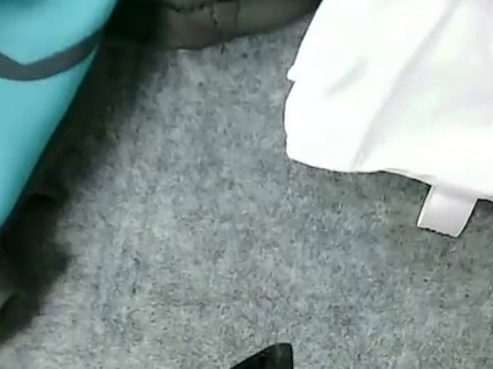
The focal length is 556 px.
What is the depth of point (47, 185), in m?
0.176
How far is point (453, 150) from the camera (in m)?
0.168
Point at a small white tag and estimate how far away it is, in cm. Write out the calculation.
Position in the image: (444, 210)
Endpoints: (423, 205), (468, 218)
Size in the image = √((468 − 423)² + (218 − 205)²) = 47 px
True size ≈ 1.5 cm
Depth = focal length × true size / size in the image = 556 × 1.5 / 47 = 17.7 cm
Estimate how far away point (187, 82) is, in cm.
17.0
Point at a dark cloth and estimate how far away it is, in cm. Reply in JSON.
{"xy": [218, 6], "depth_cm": 14.7}
